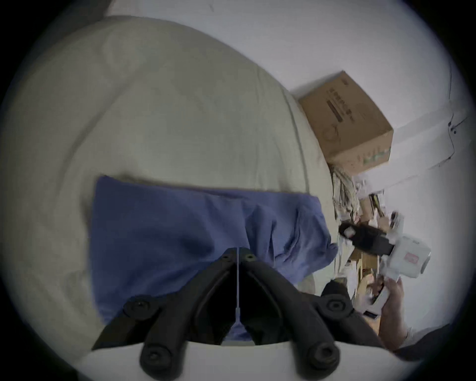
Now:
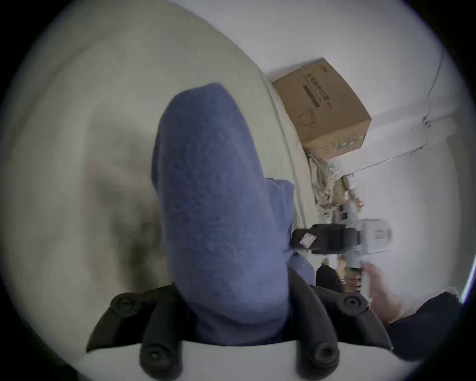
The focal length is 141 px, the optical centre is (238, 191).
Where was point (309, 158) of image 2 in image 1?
[332, 172]
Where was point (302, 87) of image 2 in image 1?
[325, 102]
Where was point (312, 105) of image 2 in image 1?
[335, 120]
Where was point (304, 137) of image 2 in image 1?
[328, 152]
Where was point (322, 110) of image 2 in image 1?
[345, 124]
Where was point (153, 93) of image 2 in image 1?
[183, 122]
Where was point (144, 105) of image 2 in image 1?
[177, 131]
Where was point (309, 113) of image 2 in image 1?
[333, 128]
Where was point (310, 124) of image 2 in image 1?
[334, 139]
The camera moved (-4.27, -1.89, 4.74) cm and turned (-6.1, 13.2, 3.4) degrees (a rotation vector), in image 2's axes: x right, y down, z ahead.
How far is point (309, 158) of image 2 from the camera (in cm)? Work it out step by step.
In image 1: (332, 172)
Lens distortion: too large to triangulate
Depth ≈ 74.3 cm
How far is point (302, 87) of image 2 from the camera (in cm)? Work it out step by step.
In image 1: (325, 102)
Lens distortion: too large to triangulate
Depth ≈ 73.3 cm
